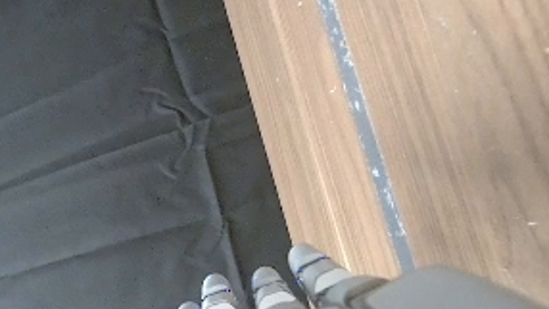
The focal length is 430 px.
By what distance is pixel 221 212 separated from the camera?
0.51m

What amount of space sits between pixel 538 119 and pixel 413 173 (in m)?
0.08

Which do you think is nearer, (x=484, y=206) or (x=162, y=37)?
(x=484, y=206)

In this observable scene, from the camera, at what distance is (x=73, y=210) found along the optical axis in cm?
48.2

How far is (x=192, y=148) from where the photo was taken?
52.2 cm

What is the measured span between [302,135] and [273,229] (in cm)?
15.2

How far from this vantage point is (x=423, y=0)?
21.2cm

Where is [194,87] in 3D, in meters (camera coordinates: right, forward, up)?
(-0.100, 0.541, 0.076)

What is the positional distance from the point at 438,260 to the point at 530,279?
0.06 metres

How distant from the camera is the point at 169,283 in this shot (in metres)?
0.48

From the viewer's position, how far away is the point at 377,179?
28.2cm

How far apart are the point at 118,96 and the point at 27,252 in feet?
0.70

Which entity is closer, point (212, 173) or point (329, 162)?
point (329, 162)

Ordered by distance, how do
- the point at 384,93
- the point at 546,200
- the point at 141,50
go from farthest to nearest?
the point at 141,50 > the point at 384,93 > the point at 546,200

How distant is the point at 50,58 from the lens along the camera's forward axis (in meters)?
0.53

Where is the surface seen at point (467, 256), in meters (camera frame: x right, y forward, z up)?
(0.082, 0.219, -0.044)

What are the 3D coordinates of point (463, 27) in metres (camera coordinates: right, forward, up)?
(0.064, 0.194, 0.040)

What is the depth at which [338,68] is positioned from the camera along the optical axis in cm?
29.8

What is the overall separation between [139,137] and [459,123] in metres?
0.39

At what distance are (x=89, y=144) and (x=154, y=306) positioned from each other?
20.3cm

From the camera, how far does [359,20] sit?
0.26 m

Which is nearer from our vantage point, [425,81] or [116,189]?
[425,81]

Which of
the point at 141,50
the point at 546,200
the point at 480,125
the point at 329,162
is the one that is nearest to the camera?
the point at 546,200
